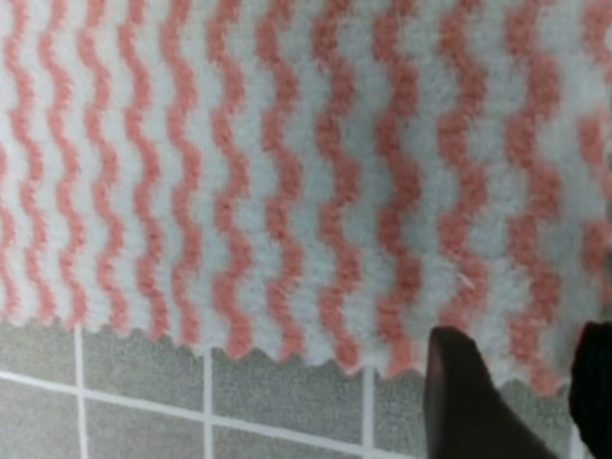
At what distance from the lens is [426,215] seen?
0.444 ft

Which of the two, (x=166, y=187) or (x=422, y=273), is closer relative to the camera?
(x=422, y=273)

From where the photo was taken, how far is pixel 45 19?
6.70 inches

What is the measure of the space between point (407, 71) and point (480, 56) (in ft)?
0.051

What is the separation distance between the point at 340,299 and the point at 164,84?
75mm

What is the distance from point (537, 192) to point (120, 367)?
13.0 centimetres

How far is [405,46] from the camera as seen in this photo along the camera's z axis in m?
0.131

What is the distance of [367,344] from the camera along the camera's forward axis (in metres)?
0.145

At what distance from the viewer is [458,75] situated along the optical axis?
12.8 centimetres

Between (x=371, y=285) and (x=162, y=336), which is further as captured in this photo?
(x=162, y=336)

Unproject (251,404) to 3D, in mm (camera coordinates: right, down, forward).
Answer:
(-12, 45, 165)

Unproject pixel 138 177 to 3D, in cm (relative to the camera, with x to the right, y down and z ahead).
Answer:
(-4.5, -1.9, 16.6)

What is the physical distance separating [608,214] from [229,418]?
0.112 meters

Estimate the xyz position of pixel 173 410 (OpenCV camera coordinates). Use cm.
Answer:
(-3.7, 5.0, 17.6)

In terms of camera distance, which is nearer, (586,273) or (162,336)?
(586,273)

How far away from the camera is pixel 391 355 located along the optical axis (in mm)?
143

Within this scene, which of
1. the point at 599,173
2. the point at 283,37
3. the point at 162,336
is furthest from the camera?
the point at 162,336

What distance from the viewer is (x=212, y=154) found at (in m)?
0.155

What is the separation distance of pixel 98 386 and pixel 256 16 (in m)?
0.122

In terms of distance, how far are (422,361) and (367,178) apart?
0.150 ft

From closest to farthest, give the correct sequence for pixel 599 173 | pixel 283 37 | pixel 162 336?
pixel 599 173, pixel 283 37, pixel 162 336

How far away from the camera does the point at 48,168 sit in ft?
0.586

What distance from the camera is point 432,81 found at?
13.0 cm
